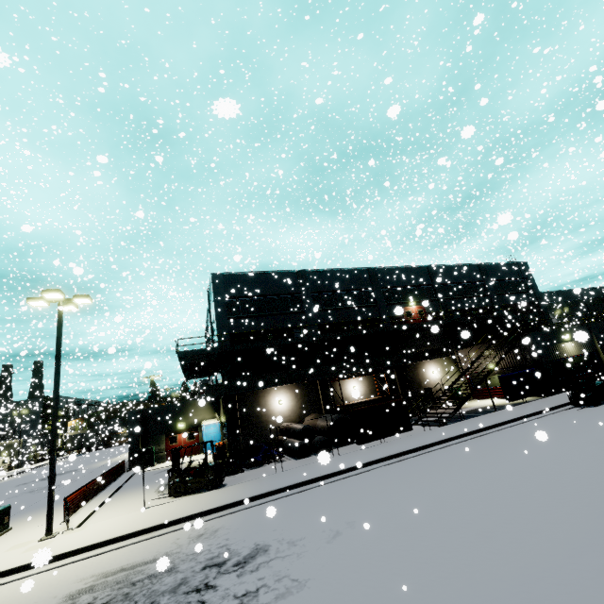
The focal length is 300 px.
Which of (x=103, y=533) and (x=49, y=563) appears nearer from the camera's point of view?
(x=49, y=563)

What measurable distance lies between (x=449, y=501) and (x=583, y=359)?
2668 cm

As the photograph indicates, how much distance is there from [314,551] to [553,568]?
496 cm

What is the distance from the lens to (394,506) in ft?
30.7

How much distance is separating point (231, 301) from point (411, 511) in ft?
68.8

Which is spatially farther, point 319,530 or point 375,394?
point 375,394

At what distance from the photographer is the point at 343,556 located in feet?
23.5

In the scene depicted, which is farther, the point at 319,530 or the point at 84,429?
the point at 84,429

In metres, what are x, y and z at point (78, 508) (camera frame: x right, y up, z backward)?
(-11.31, -10.45, -15.30)

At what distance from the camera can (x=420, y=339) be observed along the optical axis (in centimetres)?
3134

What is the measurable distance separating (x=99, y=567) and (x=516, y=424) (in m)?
19.8

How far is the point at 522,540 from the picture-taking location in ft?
21.2

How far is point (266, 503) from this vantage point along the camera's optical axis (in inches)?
467

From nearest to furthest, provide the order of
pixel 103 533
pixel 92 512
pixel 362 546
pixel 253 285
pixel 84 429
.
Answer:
pixel 362 546, pixel 103 533, pixel 92 512, pixel 253 285, pixel 84 429

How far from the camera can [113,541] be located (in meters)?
10.5

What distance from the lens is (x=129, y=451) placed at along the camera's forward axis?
27.0 metres

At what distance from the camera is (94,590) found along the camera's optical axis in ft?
25.5

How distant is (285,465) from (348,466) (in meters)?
4.96

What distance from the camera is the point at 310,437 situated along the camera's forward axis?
64.1 ft

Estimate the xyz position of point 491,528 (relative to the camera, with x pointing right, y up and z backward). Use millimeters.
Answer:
(4472, -5364, -7137)

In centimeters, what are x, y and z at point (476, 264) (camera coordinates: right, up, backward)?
(2177, 466, -3775)

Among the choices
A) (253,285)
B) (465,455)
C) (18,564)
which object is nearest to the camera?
(18,564)

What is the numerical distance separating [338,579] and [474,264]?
128 feet
